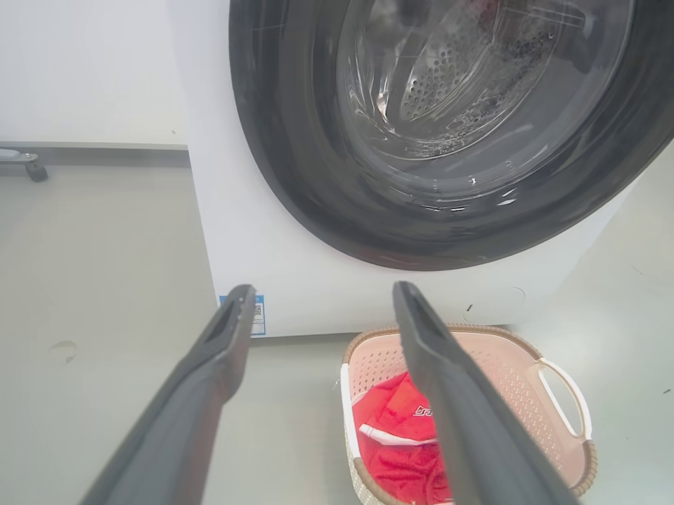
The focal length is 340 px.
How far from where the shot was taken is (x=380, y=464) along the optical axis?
438 millimetres

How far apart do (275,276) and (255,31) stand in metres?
0.300

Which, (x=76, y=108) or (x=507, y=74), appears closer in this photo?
(x=507, y=74)

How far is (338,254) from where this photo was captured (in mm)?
477

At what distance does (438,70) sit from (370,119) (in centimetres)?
8.4

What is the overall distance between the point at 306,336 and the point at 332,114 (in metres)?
0.423

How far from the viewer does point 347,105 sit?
34.4cm

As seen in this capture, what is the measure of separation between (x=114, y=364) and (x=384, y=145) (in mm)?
550

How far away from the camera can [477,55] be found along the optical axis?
0.360 meters

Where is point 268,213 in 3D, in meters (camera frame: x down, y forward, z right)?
(-0.046, 0.414, -0.081)

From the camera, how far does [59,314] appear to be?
24.45 inches

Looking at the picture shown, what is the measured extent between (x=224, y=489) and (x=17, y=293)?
57.9 cm

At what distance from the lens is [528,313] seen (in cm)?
66.2

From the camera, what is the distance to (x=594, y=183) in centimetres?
36.5

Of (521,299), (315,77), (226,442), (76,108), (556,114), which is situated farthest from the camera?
(76,108)

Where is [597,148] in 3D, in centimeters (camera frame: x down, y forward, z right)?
(-11.0, 36.7, 27.5)

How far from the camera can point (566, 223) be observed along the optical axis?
0.398 metres

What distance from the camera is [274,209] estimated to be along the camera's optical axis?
41.0cm

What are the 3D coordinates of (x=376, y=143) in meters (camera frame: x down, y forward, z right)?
(-0.122, 0.395, 0.044)

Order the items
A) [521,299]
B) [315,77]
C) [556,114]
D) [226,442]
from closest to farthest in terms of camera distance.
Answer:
1. [315,77]
2. [556,114]
3. [226,442]
4. [521,299]

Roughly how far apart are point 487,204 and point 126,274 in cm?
70.3

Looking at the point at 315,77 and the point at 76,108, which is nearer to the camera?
the point at 315,77

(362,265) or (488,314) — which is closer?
(362,265)
